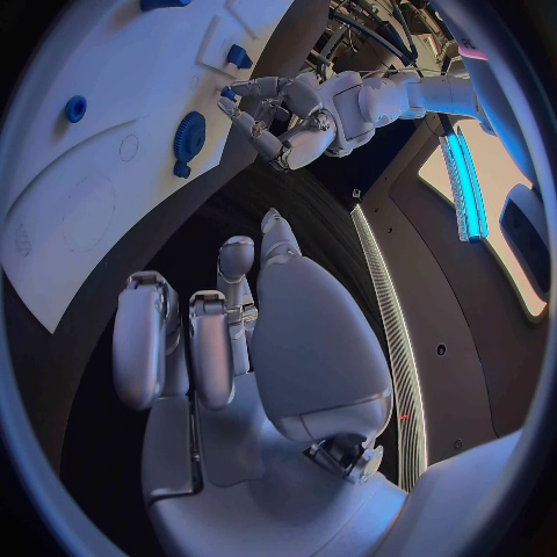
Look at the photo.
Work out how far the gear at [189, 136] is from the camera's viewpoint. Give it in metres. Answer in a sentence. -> The depth of the gear at [189, 136] is 0.16 metres.
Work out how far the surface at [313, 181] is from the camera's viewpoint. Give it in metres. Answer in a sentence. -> The depth of the surface at [313, 181] is 2.32 metres.
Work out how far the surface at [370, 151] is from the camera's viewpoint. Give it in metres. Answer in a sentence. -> The depth of the surface at [370, 151] is 2.10 metres.
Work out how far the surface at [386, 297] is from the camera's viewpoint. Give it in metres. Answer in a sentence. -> The depth of the surface at [386, 297] is 1.63 metres.
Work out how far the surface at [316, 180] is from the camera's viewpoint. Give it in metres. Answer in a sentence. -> The depth of the surface at [316, 180] is 2.44 metres.
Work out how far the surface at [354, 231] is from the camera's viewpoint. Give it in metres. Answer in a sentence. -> The depth of the surface at [354, 231] is 2.47 metres.
